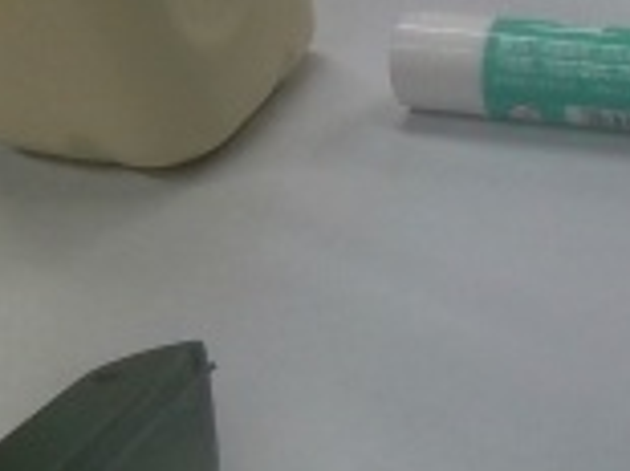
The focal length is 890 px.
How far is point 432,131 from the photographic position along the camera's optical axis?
0.784ft

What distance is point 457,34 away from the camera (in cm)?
22.8

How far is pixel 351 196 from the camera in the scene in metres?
0.224

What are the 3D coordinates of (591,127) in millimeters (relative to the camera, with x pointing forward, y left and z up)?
(221, -70, 28)

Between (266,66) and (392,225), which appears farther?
(266,66)

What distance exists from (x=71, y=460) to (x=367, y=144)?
0.175 meters

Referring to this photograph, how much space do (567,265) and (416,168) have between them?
0.053 metres

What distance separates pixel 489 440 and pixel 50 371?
0.312ft

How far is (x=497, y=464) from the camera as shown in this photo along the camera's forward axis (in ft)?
0.508

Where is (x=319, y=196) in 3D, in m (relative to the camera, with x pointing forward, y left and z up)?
(0.227, -0.002, 0.009)

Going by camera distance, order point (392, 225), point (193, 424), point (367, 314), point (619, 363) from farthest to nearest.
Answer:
point (392, 225), point (367, 314), point (619, 363), point (193, 424)

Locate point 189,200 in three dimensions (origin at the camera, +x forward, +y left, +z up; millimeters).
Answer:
(237, 30, 8)

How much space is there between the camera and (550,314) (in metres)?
0.180

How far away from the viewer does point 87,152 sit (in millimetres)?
245

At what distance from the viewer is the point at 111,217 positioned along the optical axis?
0.781ft

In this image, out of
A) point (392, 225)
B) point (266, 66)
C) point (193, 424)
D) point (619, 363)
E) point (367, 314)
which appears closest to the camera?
point (193, 424)

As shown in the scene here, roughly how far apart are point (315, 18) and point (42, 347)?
14.5 cm

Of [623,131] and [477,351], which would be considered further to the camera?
[623,131]

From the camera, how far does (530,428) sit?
15.9cm

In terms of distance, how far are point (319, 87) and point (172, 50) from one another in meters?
0.058

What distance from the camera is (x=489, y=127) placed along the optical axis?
236 mm

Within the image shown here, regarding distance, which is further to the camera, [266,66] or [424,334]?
[266,66]
